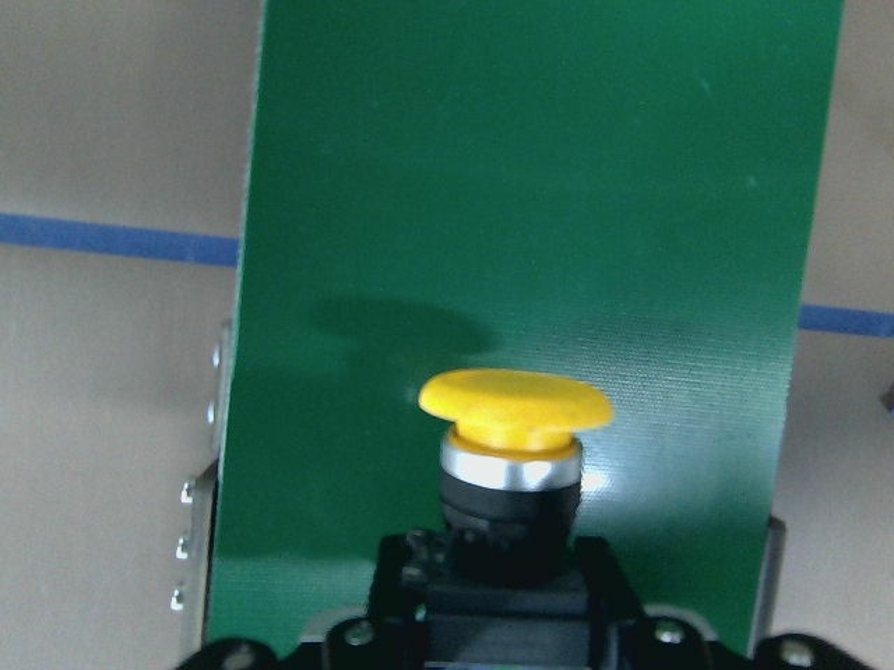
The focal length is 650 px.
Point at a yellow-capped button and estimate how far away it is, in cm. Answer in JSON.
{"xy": [507, 412], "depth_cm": 13.3}
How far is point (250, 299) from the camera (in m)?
0.157
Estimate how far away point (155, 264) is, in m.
0.224
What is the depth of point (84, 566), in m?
0.229
